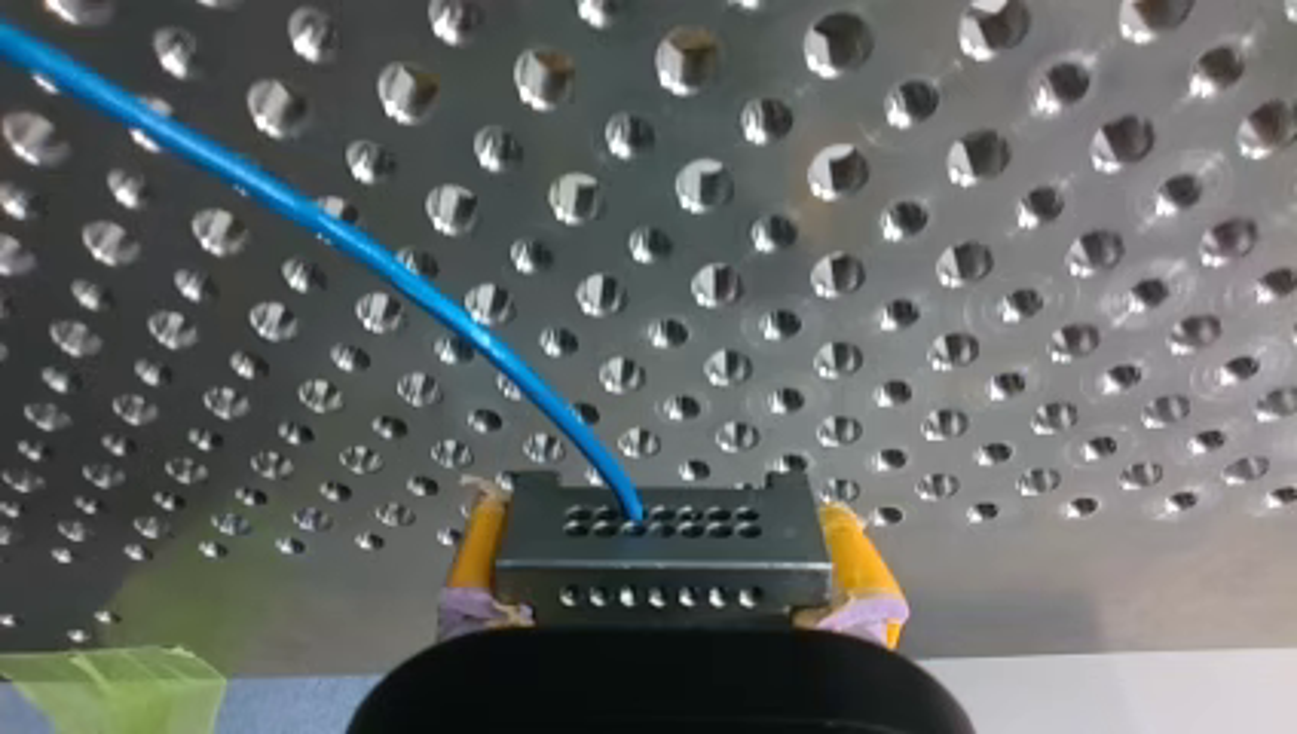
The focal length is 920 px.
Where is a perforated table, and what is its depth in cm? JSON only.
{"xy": [946, 230], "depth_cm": 14.5}
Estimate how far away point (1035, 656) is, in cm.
24.4
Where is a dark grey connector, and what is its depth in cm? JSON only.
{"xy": [659, 567], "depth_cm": 11.0}
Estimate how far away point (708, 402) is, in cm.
17.7
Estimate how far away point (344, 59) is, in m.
0.13
